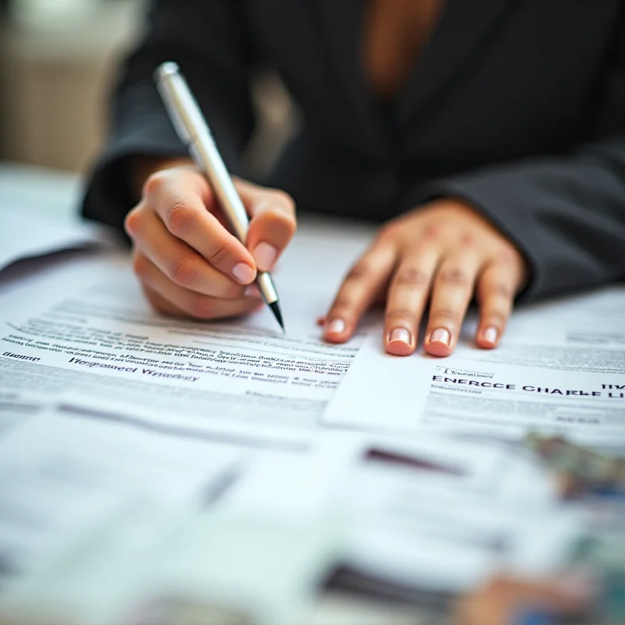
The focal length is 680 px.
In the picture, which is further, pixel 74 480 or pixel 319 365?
pixel 319 365

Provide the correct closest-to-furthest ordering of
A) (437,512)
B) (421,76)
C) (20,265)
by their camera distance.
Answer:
(437,512)
(20,265)
(421,76)

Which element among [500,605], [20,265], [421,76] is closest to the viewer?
[500,605]

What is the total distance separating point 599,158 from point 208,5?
1.56 ft

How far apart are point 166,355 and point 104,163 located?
0.94 feet

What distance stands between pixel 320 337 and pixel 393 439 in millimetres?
147

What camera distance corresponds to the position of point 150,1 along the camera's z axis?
86 centimetres

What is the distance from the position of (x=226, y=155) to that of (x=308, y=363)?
34 cm

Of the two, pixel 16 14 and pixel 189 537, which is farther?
pixel 16 14

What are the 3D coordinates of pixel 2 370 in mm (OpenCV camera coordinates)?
(-174, 33, 382)

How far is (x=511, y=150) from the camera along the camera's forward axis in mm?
738

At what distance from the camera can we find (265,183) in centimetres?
88

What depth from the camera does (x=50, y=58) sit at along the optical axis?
1.85 metres

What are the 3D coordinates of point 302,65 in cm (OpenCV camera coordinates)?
(-1, -28, 76)

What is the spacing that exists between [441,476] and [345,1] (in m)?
0.57

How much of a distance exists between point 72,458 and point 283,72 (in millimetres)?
609

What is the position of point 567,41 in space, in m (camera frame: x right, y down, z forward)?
(0.25, -0.26, 0.66)

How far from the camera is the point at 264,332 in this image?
1.49ft

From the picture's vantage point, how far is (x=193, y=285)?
1.45 feet

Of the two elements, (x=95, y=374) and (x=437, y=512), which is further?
(x=95, y=374)

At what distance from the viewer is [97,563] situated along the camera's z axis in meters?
0.23

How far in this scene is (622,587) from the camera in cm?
22

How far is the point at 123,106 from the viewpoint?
74cm
